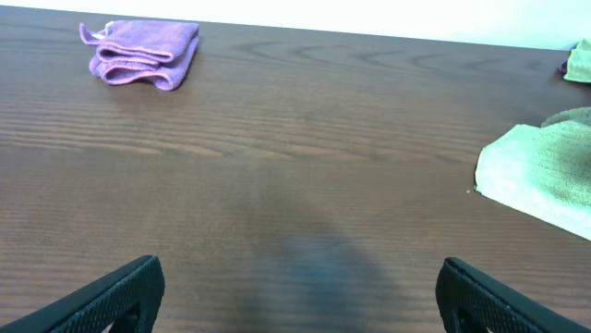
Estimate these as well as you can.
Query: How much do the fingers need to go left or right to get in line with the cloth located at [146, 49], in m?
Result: Left: 0.186 meters.
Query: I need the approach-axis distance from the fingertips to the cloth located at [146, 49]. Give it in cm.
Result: 32.0 centimeters.
